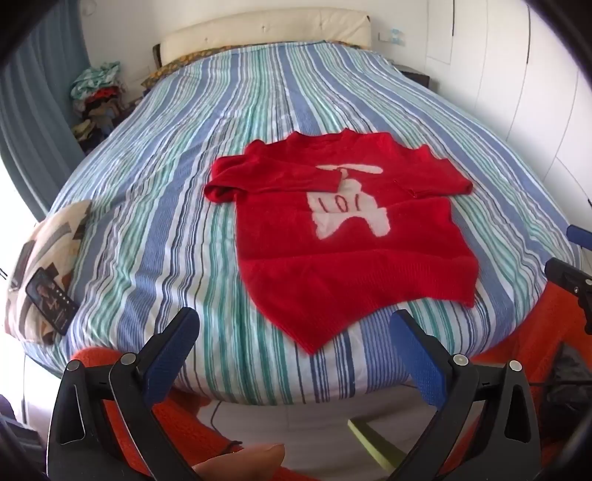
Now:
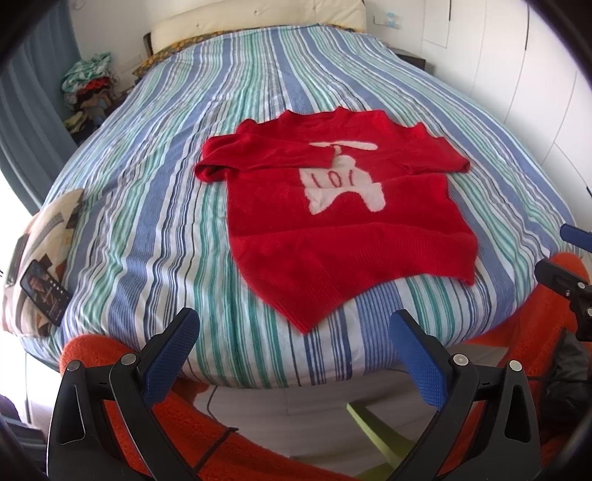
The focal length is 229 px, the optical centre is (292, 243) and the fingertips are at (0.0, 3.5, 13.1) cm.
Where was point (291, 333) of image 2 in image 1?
[297, 354]
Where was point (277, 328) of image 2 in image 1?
[284, 349]
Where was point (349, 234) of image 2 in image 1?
[355, 259]
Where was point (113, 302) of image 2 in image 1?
[122, 317]
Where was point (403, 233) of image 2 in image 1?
[408, 259]
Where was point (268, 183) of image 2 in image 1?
[276, 206]
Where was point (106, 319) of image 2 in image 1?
[114, 334]
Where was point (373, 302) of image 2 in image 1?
[376, 325]
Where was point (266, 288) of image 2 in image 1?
[274, 312]
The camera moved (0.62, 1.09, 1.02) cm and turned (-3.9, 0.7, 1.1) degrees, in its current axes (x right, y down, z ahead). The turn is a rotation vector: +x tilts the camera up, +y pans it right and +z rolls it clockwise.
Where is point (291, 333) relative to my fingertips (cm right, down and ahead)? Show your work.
In image 1: (297, 354)
Lens distortion: small
Corrected for the turn = (297, 354) rotated by (3.9, -0.7, -1.1) degrees = (296, 335)
Parallax in x = 296 - 291 = 5 px, too small to triangulate
Depth: about 21.8 cm
Right of the camera: about -0.2 cm
Down from the camera: about 9.0 cm
From the fingertips = (right, down, depth) - fingertips = (-0.2, 9.0, 21.8) - (0.0, 3.5, 13.1) = (-0.2, 5.5, 8.7) cm
Between the fingers? no
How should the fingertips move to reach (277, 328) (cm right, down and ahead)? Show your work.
In image 1: (284, 349)
Lens distortion: small
Corrected for the turn = (284, 349) rotated by (3.9, -0.7, -1.1) degrees = (283, 331)
Parallax in x = 283 - 277 = 6 px, too small to triangulate
Depth: about 22.2 cm
Right of the camera: about -1.5 cm
Down from the camera: about 8.6 cm
From the fingertips = (right, down, depth) - fingertips = (-1.5, 8.6, 22.2) - (0.0, 3.5, 13.1) = (-1.5, 5.1, 9.1) cm
Between the fingers? no
